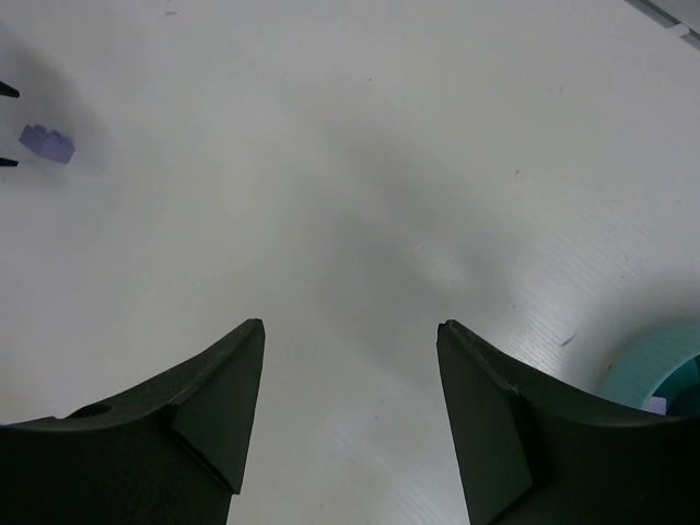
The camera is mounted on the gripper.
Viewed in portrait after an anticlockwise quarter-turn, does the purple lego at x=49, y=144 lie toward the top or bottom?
Bottom
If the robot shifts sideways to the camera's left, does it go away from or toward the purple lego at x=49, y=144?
Toward
